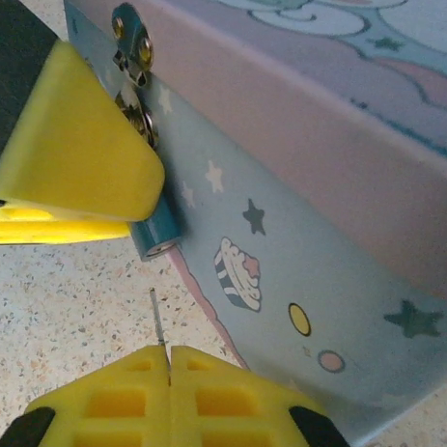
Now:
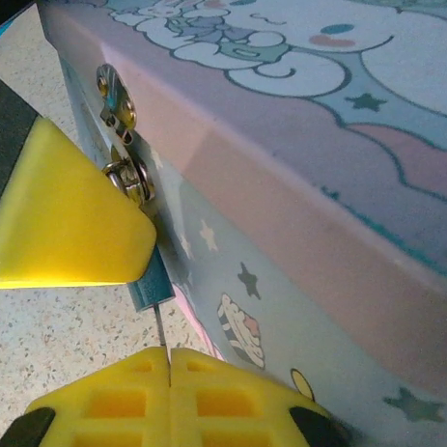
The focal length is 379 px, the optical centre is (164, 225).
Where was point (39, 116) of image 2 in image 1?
moved
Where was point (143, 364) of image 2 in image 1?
on the gripper
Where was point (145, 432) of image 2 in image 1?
on the gripper
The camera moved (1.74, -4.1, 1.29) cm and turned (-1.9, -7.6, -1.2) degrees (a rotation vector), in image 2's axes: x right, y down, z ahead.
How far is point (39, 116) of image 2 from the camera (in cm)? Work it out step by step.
Same point in image 1: it moved, so can't triangulate
Estimated depth ~ 7.5 cm
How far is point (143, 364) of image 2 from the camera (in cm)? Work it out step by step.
Same point in image 1: it moves with the camera, so can't triangulate
Estimated depth ~ 8.1 cm
